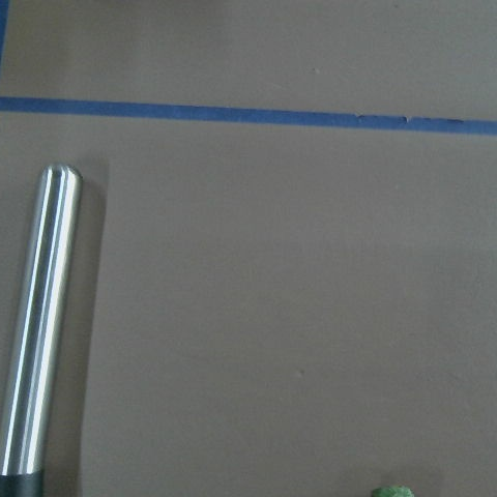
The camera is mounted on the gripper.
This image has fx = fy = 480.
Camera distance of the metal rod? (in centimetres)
about 25.5 centimeters
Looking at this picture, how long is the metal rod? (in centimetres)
about 17.1 centimeters
